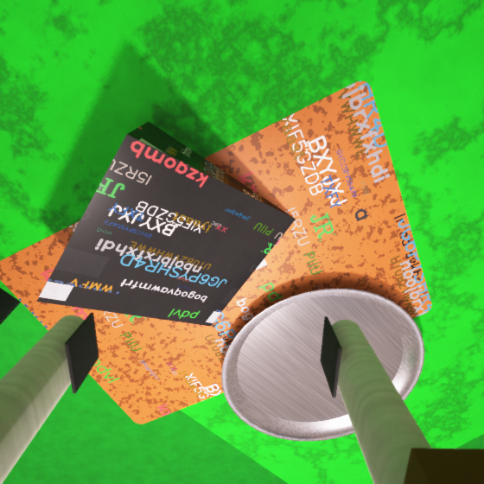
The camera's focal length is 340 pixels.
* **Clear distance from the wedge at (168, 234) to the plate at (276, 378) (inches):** 1.1 in
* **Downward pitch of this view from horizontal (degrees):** 64°
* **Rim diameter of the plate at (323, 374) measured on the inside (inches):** 9.1 in
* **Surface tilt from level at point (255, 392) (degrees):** 0°
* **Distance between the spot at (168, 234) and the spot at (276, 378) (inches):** 9.4 in
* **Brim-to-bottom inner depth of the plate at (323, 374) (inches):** 0.5 in
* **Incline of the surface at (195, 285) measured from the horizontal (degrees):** 25°
